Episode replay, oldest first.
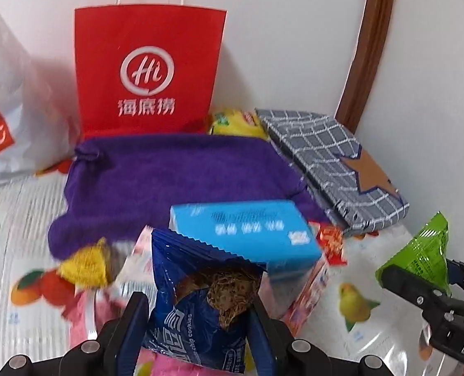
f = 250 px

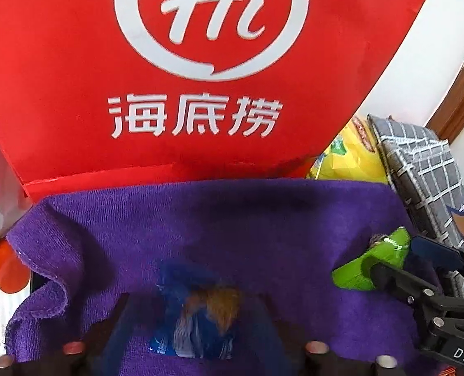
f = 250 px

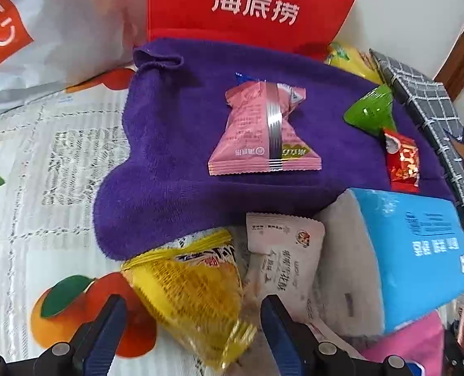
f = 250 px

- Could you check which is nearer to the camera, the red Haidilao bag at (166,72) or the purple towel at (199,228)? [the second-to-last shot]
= red Haidilao bag
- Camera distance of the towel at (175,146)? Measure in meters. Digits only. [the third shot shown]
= 0.166
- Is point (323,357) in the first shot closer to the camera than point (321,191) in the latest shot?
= Yes
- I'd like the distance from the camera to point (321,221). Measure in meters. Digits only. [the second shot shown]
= 0.220
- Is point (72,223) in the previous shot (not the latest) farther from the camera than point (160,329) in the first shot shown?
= Yes
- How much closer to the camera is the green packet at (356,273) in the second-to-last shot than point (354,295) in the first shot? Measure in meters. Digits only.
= 0.116
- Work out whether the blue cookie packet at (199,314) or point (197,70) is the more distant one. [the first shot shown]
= point (197,70)
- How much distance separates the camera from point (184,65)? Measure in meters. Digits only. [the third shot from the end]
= 0.374
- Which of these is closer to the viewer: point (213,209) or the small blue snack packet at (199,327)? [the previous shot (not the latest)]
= small blue snack packet at (199,327)
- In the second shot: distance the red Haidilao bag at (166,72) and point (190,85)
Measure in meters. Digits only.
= 0.014
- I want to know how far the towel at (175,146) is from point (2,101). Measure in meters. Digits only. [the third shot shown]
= 0.217
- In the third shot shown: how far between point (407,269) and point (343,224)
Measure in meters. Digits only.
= 0.050
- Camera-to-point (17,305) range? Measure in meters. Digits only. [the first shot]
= 0.173
